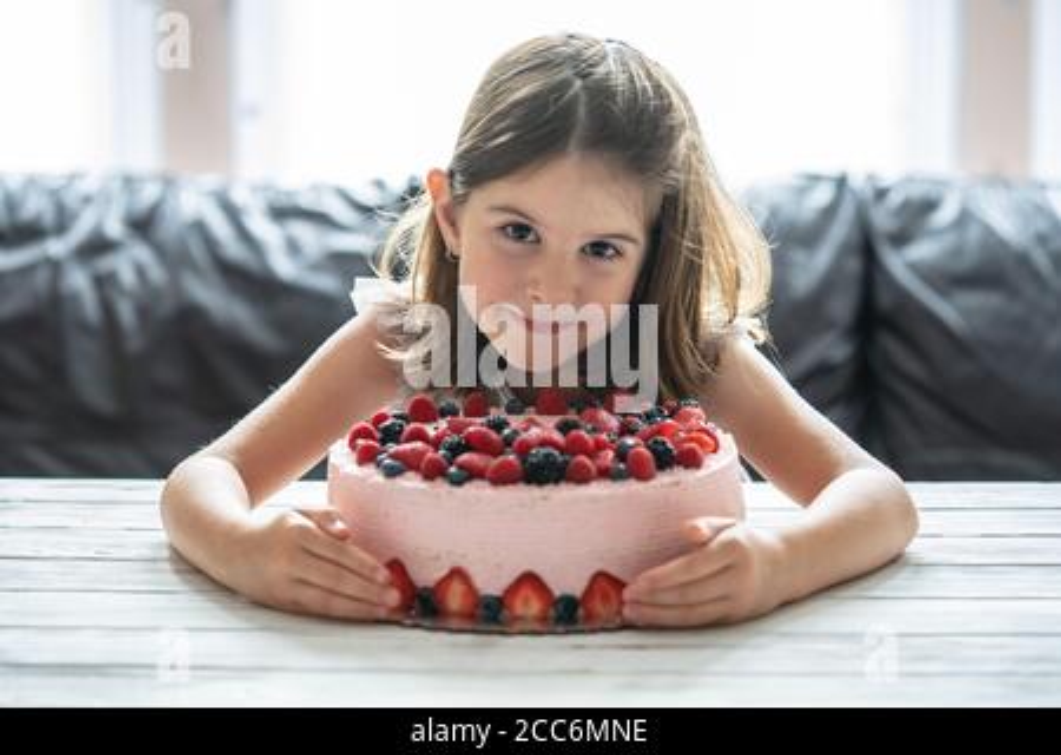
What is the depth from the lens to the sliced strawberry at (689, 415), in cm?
155.7
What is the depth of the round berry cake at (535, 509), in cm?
135.2
